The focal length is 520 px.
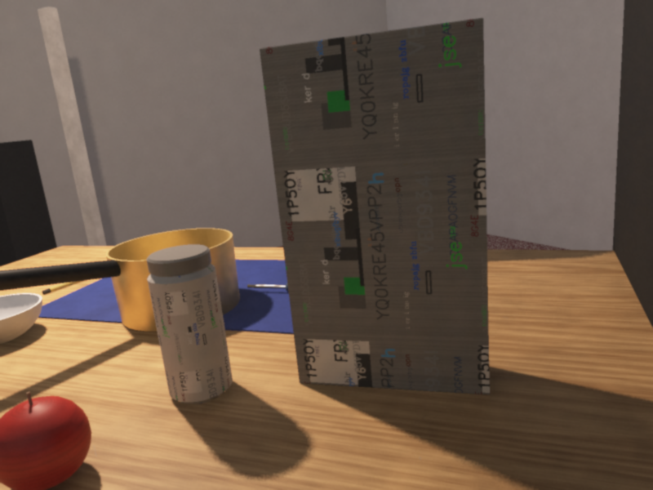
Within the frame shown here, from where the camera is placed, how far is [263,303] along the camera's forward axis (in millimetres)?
728

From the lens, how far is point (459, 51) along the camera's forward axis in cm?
39.0

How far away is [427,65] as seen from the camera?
0.399 meters

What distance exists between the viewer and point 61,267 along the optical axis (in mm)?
605

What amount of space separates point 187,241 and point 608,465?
2.051ft

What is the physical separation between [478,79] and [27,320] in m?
0.622

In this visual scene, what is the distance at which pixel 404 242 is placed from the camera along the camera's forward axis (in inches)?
17.38

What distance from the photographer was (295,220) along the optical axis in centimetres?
46.4

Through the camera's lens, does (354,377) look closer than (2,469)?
No

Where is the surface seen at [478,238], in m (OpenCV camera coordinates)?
(0.124, -0.006, 0.424)

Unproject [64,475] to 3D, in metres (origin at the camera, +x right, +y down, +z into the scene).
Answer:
(-0.193, 0.169, 0.382)

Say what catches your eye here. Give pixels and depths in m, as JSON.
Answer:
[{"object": "jar", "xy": [189, 322], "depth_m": 0.465}, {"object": "box", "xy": [384, 205], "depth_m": 0.438}]

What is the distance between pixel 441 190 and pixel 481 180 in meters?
0.032

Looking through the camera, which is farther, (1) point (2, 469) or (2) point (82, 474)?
(2) point (82, 474)

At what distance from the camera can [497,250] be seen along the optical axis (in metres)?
0.875

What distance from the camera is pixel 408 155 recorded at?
1.381 feet

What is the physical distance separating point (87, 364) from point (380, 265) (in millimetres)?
371
